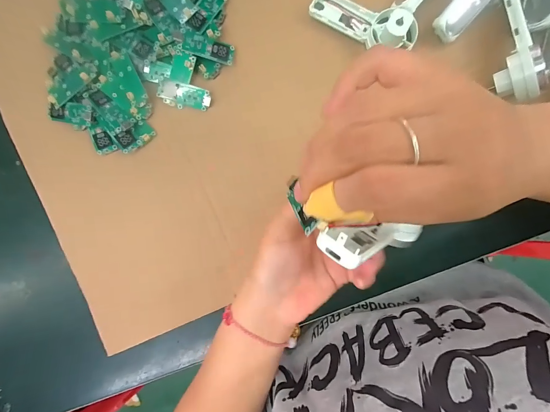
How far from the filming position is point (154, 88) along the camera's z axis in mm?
258

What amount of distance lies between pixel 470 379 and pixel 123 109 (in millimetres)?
329

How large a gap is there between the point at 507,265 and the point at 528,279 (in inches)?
3.90

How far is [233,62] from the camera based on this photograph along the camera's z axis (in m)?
0.258

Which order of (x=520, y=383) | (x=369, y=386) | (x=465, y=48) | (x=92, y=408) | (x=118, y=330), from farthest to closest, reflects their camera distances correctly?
(x=92, y=408) > (x=118, y=330) > (x=465, y=48) > (x=369, y=386) > (x=520, y=383)

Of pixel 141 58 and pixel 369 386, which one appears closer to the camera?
pixel 369 386

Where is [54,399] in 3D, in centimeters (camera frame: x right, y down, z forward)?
(-25.7, 22.6, 32.5)

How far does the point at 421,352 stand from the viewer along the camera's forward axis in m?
0.191

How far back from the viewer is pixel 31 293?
32.3 cm

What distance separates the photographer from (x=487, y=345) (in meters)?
0.173

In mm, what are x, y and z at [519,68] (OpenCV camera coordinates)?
(187, -105, 213)

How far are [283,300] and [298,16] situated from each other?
0.809 ft

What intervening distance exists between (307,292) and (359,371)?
0.069 m

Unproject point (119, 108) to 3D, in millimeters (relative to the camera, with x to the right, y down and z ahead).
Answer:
(-143, -89, 256)

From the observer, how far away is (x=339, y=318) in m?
0.264

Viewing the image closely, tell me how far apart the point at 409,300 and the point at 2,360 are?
430 millimetres

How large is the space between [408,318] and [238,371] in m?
0.143

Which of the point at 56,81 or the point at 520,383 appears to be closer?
the point at 520,383

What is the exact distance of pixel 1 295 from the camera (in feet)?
0.996

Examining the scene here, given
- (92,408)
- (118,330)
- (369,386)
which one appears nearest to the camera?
(369,386)

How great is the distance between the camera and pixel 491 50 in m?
0.244

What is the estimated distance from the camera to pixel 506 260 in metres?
1.001
